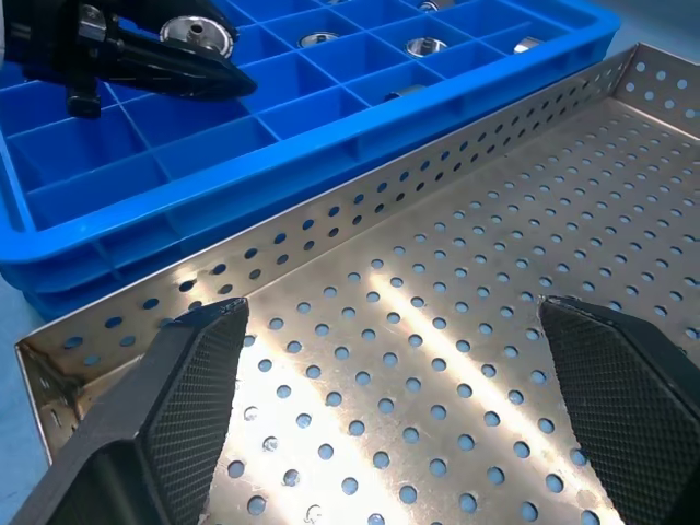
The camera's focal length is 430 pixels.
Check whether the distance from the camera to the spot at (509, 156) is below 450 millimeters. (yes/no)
yes
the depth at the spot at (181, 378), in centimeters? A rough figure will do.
7 centimeters
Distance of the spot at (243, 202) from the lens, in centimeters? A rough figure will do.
20 centimeters
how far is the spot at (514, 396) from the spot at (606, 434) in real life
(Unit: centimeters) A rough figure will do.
12 centimeters
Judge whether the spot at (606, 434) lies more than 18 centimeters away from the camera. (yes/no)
no
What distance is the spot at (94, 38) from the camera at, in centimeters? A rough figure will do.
18 centimeters
